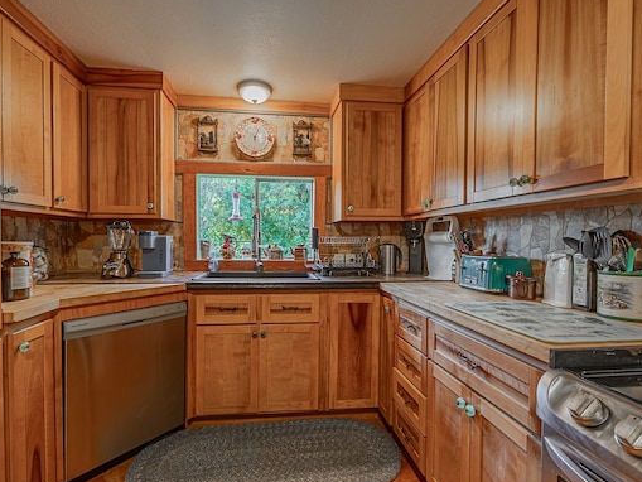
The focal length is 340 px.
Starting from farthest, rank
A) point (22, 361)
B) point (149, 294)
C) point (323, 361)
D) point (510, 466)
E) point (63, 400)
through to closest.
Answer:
point (323, 361) > point (149, 294) > point (63, 400) > point (22, 361) > point (510, 466)

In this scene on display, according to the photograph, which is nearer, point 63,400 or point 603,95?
point 603,95

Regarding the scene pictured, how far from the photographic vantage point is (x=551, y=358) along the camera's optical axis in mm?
910

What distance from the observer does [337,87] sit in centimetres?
251

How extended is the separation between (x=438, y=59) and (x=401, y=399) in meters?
1.97

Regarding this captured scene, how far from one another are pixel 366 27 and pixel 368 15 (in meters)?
0.09

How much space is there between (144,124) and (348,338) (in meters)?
1.98

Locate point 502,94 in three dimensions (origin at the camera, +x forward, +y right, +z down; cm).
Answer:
(153, 80, -65)

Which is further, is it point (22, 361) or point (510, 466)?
point (22, 361)

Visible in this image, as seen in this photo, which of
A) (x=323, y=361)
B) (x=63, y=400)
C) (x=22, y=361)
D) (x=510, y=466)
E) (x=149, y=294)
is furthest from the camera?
(x=323, y=361)

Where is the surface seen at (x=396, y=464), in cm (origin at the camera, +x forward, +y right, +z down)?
(178, 39, 117)

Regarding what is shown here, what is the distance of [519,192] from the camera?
1.43 meters

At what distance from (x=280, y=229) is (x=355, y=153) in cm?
88

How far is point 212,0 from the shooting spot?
1.56m

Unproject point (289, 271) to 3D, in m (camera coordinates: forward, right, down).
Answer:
(2.73, -0.27, 0.25)

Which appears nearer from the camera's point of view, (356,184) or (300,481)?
(300,481)

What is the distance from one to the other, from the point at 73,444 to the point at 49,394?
0.98 feet

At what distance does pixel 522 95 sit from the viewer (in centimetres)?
140

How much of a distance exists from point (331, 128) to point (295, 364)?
188 cm

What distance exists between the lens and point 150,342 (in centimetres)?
182

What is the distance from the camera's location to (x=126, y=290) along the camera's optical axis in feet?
5.64

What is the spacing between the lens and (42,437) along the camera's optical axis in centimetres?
139

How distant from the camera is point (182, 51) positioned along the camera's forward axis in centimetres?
198
